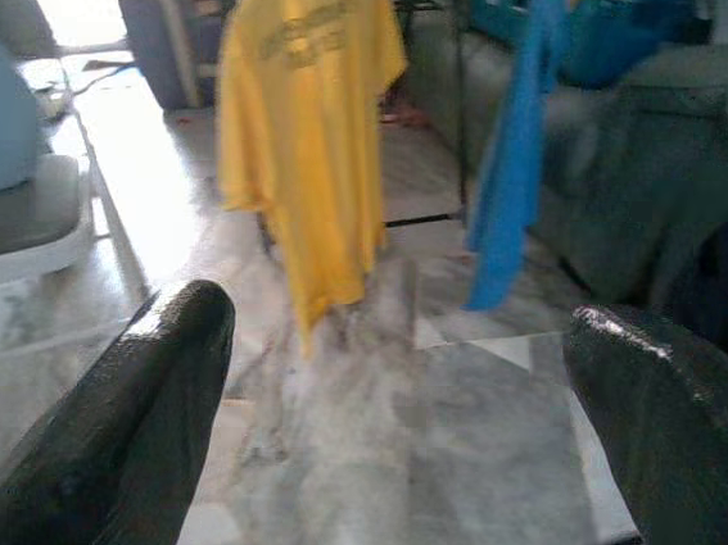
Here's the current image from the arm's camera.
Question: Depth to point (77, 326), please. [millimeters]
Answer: Approximately 1138 mm

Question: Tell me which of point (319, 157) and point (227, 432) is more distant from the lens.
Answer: Point (227, 432)

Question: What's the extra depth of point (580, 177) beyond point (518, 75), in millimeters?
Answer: Approximately 309 mm

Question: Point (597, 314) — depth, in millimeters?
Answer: Approximately 91 mm

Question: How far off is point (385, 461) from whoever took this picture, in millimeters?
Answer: Approximately 893 mm

